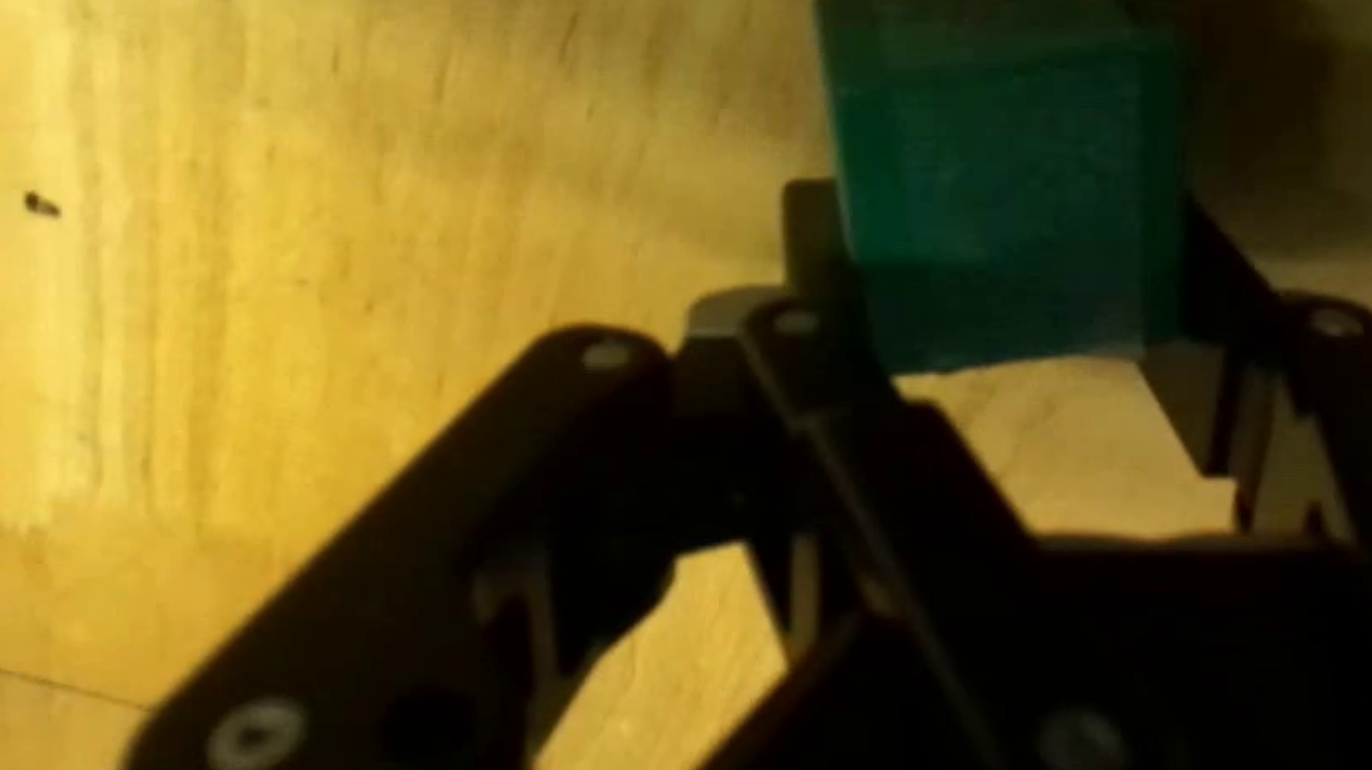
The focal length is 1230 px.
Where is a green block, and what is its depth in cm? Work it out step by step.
Pixel: (1016, 169)
Edges: (838, 188), (1185, 151)
Apparent span = sqrt((1185 - 838)^2 + (188 - 151)^2) = 349 px
Physical span ≈ 3.9 cm
Distance from the camera = focal length * physical span / apparent span = 1230 * 3.9 / 349 = 13.7 cm
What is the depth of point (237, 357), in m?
0.23
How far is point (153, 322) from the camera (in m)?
0.22
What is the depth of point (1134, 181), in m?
0.14
